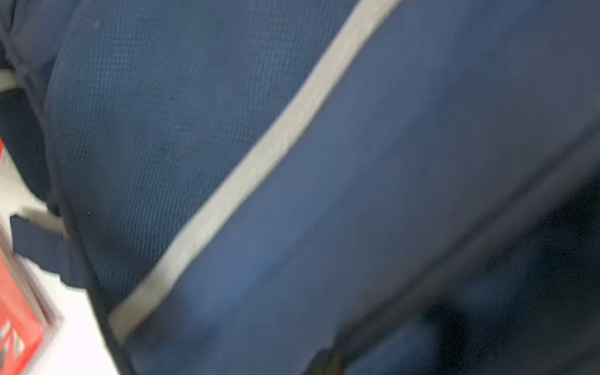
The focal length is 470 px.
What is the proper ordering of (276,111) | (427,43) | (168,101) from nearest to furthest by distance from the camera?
(427,43), (276,111), (168,101)

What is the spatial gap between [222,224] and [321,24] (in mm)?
57

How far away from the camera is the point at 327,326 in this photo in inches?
4.54

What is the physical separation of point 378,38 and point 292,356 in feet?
0.238

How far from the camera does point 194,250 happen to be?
149 millimetres

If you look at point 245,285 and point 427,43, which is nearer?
point 427,43

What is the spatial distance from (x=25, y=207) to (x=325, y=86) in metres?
0.309

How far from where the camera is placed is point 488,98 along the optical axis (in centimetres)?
8.6

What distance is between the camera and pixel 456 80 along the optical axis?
9.1cm

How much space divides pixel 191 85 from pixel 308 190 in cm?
5.4

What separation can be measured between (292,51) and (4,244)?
316 millimetres

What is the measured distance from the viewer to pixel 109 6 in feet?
0.573

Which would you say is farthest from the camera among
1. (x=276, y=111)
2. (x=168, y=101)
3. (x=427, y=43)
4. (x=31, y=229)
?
(x=31, y=229)

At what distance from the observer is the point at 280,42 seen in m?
0.129

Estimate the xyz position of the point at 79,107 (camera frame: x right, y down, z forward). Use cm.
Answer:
(-7.1, -2.8, 18.7)

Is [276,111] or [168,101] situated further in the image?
[168,101]

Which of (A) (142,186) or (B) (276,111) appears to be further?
(A) (142,186)

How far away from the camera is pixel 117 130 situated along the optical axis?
0.574 ft

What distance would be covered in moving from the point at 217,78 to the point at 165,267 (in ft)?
0.175

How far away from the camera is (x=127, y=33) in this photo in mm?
169

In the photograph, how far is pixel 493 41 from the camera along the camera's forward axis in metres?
0.084

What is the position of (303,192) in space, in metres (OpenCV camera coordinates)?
(0.002, 0.001, 0.121)

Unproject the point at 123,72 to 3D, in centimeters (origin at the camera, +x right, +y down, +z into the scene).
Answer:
(-5.4, -3.6, 17.1)
